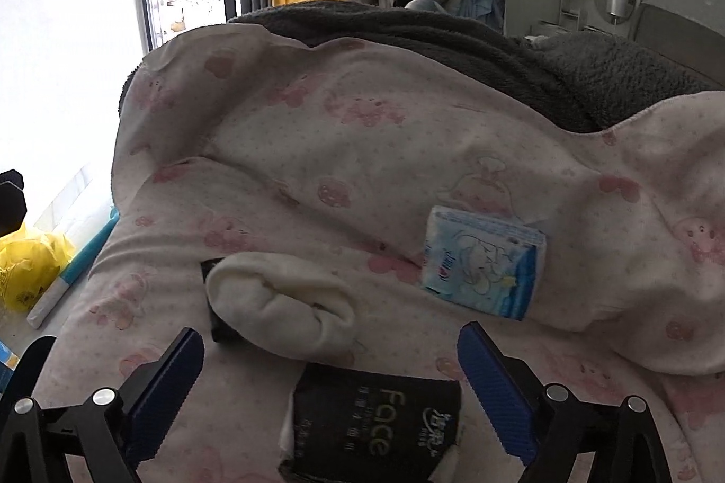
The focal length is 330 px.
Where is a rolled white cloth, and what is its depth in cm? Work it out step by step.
Location: (283, 301)
Opposite edges: (206, 279), (353, 328)
Apparent size = √((353 − 206)² + (328 − 279)²) = 155 px
True size ≈ 7.1 cm
Distance from the camera = focal length × true size ÷ apparent size = 330 × 7.1 ÷ 155 = 15.1 cm
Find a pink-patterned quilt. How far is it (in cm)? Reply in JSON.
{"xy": [331, 132], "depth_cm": 24.1}
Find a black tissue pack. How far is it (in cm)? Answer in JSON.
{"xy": [373, 439], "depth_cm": 10.8}
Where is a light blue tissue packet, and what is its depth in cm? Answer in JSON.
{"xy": [484, 269], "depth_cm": 17.2}
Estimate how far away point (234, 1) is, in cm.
167.0
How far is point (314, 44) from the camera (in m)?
0.289
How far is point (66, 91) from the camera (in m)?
1.006
